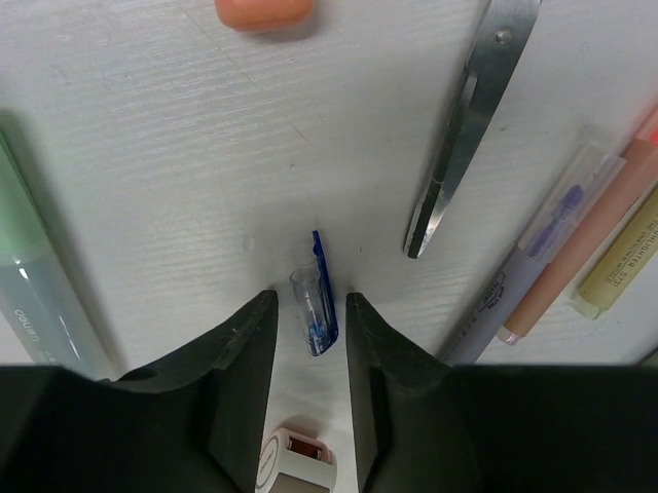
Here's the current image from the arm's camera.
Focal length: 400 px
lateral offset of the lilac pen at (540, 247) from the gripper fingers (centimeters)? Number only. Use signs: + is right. +8
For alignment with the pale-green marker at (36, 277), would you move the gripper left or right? left
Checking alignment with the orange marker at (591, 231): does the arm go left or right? right
